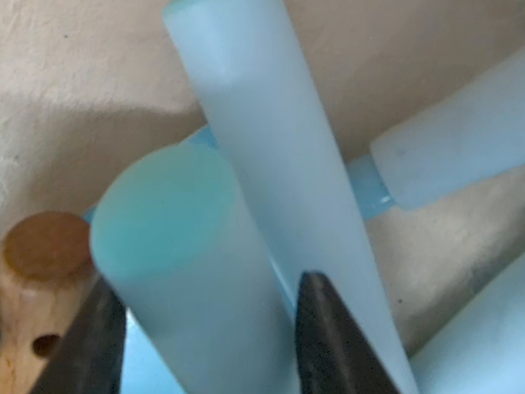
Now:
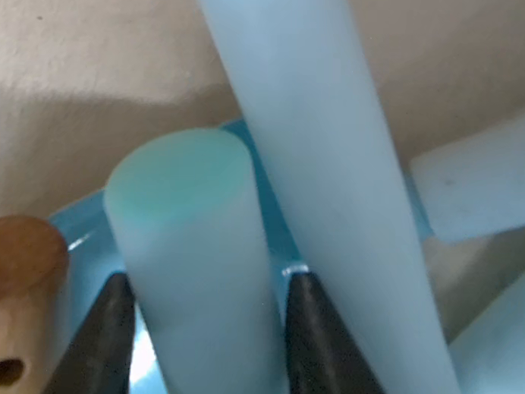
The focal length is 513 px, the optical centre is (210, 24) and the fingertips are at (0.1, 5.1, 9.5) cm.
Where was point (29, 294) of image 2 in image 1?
[69, 278]
